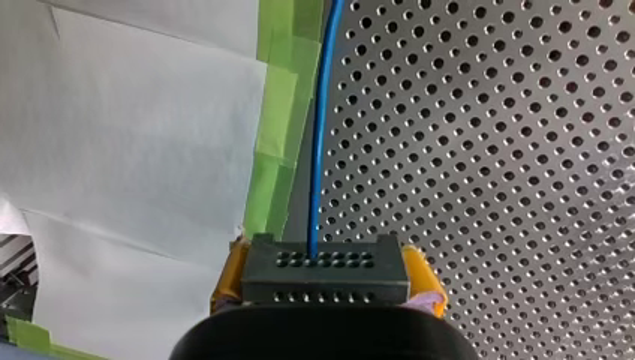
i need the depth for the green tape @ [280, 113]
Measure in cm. 39.0
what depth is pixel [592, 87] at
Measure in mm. 337
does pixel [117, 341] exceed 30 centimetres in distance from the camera yep
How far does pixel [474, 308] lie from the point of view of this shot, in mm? 450
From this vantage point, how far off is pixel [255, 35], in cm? 36.3
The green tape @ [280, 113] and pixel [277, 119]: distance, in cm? 0.6
